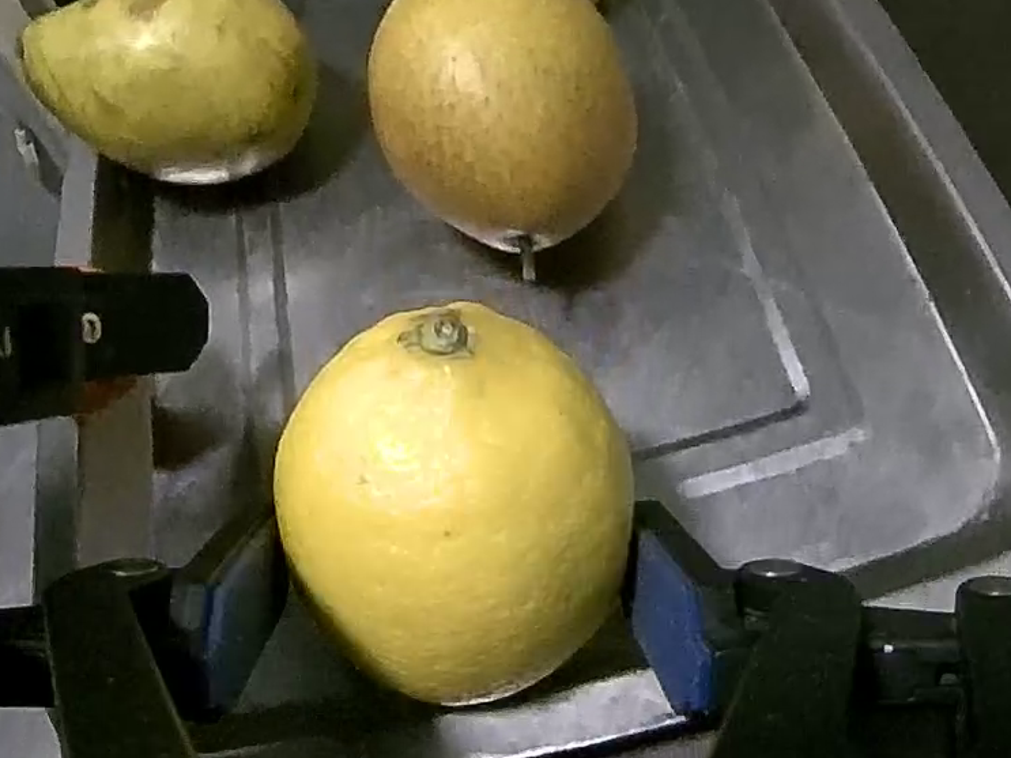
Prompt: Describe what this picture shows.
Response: A gripper with blue-padded jaws is around a yellow lemon, with two more yellowish fruits lying further back on a grey metallic-looking surface.

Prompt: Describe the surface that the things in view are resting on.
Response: They are on a grey, metallic-looking tray with raised or grooved lines.

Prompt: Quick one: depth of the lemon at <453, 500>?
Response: Looking through the camera, the lemon at <453, 500> is about 115mm away.

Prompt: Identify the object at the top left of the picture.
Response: It is a yellow-green fruit that looks like a pear or a mango.

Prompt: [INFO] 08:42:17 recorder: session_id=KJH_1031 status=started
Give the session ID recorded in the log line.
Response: KJH_1031

